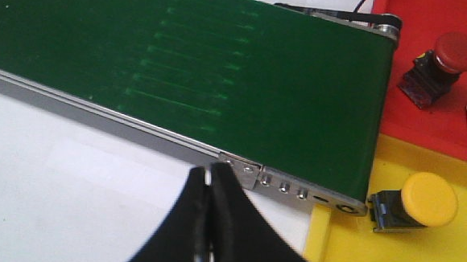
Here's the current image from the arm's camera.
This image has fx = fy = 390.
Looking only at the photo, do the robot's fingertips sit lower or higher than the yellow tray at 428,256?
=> higher
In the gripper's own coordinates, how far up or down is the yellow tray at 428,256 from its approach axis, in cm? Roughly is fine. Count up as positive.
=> -17
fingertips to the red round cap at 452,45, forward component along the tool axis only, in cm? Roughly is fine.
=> 22
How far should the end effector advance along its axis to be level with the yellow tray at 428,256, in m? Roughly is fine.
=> 0.16
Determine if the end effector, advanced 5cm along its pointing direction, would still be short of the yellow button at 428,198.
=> yes
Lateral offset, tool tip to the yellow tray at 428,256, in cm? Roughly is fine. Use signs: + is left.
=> -18
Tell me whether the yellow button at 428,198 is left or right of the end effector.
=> right
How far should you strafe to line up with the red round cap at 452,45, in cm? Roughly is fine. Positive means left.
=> -20
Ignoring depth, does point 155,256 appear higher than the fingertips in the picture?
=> no
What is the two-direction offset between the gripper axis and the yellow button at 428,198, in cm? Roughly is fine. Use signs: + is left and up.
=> -15, -10
